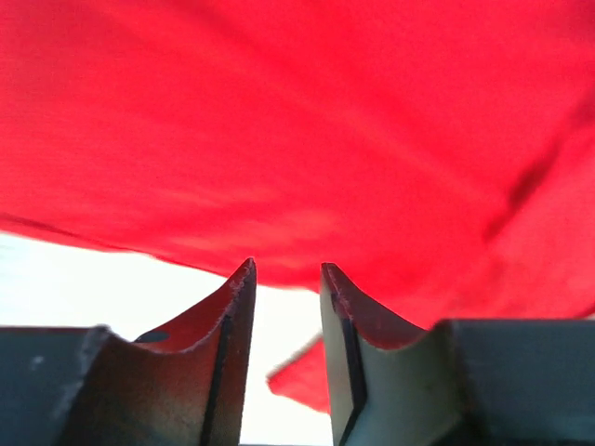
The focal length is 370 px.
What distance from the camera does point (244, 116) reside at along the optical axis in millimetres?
184

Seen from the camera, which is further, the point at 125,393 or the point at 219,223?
the point at 219,223

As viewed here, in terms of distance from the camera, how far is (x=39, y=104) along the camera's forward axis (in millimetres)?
166

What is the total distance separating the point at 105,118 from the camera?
0.572 feet

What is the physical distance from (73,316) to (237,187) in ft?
0.51

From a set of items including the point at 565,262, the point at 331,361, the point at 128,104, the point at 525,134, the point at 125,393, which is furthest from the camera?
the point at 565,262

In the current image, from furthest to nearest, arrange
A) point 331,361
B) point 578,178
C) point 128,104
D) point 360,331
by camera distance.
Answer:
point 578,178
point 128,104
point 331,361
point 360,331

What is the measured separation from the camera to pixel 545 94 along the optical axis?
20.1cm

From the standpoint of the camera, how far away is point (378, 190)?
0.726ft

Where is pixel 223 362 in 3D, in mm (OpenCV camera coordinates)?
(-16, 30, 79)

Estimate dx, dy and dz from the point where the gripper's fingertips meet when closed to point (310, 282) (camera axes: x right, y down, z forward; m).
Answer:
(0.012, 0.023, 0.116)

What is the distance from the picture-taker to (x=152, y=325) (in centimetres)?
26.8

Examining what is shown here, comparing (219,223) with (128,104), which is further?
(219,223)

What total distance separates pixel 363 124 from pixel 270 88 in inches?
2.13

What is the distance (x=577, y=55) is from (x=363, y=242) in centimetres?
15.5

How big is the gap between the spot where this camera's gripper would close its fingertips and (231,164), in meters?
0.08

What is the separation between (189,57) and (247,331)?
0.407 feet

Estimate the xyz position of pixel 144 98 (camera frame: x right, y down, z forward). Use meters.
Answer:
(-0.073, -0.060, 0.172)

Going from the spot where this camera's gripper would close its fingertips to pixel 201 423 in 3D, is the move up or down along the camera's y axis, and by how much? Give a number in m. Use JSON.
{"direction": "down", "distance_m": 0.018}

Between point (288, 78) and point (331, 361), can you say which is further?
point (288, 78)

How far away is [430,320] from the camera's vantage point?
31.2 centimetres

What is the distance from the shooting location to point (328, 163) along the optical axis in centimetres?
20.6

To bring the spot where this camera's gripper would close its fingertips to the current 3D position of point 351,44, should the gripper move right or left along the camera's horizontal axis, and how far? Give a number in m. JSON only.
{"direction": "right", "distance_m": 0.029}

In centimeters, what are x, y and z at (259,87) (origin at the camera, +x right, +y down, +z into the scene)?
(-1.9, -6.7, 17.7)

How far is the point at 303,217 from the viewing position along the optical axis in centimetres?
22.6

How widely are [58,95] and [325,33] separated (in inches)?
4.95

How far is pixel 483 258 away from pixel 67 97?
282 millimetres
